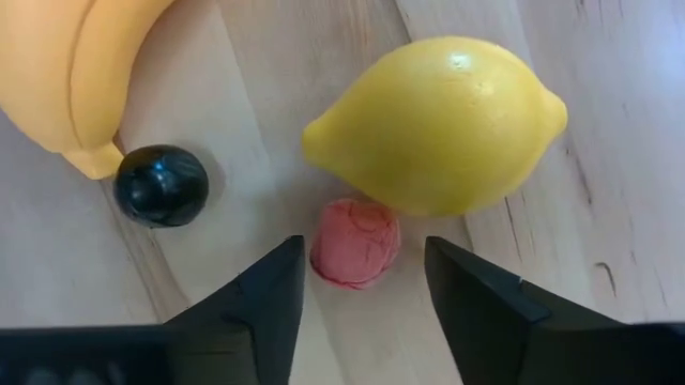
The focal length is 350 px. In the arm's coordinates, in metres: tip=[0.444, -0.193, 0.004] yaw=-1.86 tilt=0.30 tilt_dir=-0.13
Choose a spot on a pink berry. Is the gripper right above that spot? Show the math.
Pink berry: at (356, 241)
Where the gripper would land: (375, 250)
Gap right in the image ≈ -0.006 m
Gap up in the image ≈ 0.006 m
Image right, in the arm's axes = (cos(yaw), sin(yaw)) = (cos(-1.86), sin(-1.86)) = (-0.285, -0.958)
Image up, in the arm's axes = (-sin(yaw), cos(yaw)) = (0.958, -0.285)
Move = gap right * image right + gap up * image up = -0.006 * (-0.285, -0.958) + 0.006 * (0.958, -0.285) = (0.007, 0.004) m
Target = tip + move = (0.444, -0.193) + (0.007, 0.004) = (0.451, -0.189) m
Length of the move = sqrt(0.007^2 + 0.004^2) = 0.008 m
Lined up (within 0.02 m)? 0.008 < 0.02, so yes
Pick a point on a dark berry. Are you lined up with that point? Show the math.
Dark berry: at (162, 184)
Where the gripper would land: (375, 250)
Gap right in the image ≈ -0.059 m
Gap up in the image ≈ 0.020 m
Image right, in the arm's axes = (cos(yaw), sin(yaw)) = (cos(-1.86), sin(-1.86)) = (-0.285, -0.958)
Image up, in the arm's axes = (-sin(yaw), cos(yaw)) = (0.958, -0.285)
Move = gap right * image right + gap up * image up = -0.059 * (-0.285, -0.958) + 0.020 * (0.958, -0.285) = (0.036, 0.051) m
Target = tip + move = (0.444, -0.193) + (0.036, 0.051) = (0.480, -0.142) m
Length of the move = sqrt(0.036^2 + 0.051^2) = 0.062 m
Lined up (within 0.02 m)? 0.062 >= 0.02, so no
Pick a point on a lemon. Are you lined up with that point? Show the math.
Lemon: at (439, 122)
Where the gripper would land: (375, 250)
Gap right in the image ≈ 0.012 m
Gap up in the image ≈ 0.035 m
Image right, in the arm's axes = (cos(yaw), sin(yaw)) = (cos(-1.86), sin(-1.86)) = (-0.285, -0.958)
Image up, in the arm's axes = (-sin(yaw), cos(yaw)) = (0.958, -0.285)
Move = gap right * image right + gap up * image up = 0.012 * (-0.285, -0.958) + 0.035 * (0.958, -0.285) = (0.030, -0.021) m
Target = tip + move = (0.444, -0.193) + (0.030, -0.021) = (0.474, -0.214) m
Length of the move = sqrt(0.030^2 + (-0.021)^2) = 0.037 m
Lined up (within 0.02 m)? 0.037 >= 0.02, so no
